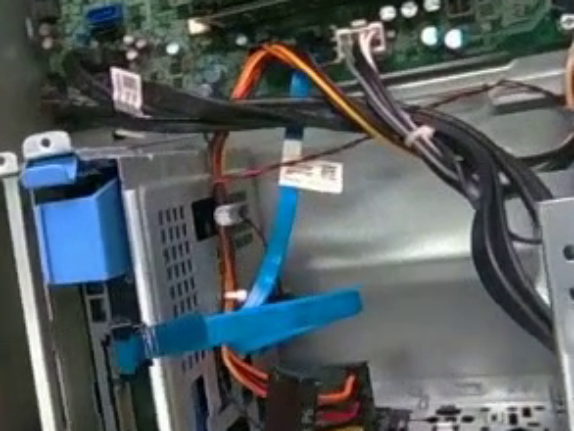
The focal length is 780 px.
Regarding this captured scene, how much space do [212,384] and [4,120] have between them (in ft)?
0.488

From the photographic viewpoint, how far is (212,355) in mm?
297

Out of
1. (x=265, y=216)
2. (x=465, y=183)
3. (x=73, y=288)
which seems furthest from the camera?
(x=265, y=216)

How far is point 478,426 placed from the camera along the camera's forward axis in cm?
33.9

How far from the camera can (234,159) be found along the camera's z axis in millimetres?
359

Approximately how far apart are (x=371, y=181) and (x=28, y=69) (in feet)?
0.565

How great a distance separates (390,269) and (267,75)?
0.107m

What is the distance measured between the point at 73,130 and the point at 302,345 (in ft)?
0.519

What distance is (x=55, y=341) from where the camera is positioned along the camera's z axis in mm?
248

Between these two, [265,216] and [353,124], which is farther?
[265,216]

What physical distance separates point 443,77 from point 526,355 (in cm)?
12.8

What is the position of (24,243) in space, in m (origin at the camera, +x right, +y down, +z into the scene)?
(-0.085, 0.009, 0.245)

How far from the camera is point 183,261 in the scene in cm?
27.9

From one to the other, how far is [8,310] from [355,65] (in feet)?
0.585

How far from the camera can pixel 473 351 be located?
370mm

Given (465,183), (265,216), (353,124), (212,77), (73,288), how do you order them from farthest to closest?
(265,216) → (212,77) → (353,124) → (465,183) → (73,288)

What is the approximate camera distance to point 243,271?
33.0 centimetres

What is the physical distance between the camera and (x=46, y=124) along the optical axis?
37.0 centimetres

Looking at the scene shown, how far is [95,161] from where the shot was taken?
244mm

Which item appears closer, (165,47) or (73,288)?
(73,288)

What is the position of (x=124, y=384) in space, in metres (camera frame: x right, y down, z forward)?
(-0.052, 0.054, 0.246)

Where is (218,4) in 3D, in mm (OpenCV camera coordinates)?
(-31, -97, 353)
